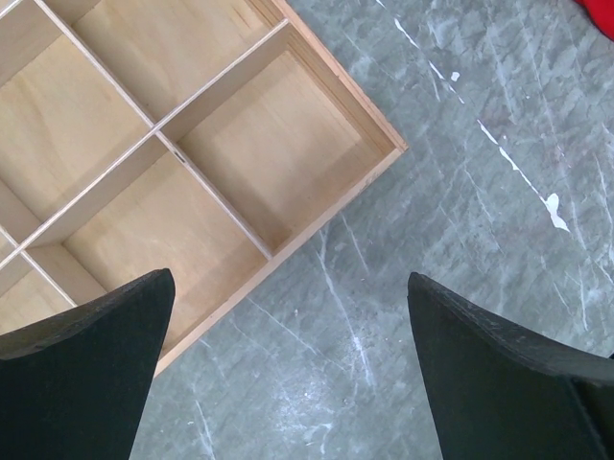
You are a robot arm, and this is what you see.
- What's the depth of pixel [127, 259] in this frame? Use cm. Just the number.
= 30.1
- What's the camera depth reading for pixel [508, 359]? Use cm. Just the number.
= 7.5
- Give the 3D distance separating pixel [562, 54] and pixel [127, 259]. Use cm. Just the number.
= 37.0
